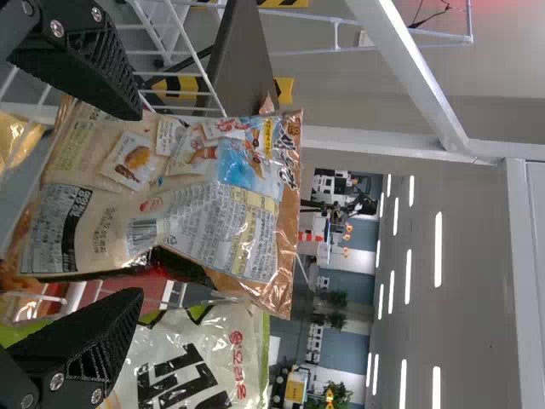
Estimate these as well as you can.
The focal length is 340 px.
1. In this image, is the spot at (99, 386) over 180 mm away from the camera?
No
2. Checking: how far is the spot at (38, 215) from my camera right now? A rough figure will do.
212 mm
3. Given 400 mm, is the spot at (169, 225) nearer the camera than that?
Yes
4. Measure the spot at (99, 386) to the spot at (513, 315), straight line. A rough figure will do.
251 mm
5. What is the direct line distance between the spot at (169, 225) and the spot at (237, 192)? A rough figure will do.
48 mm
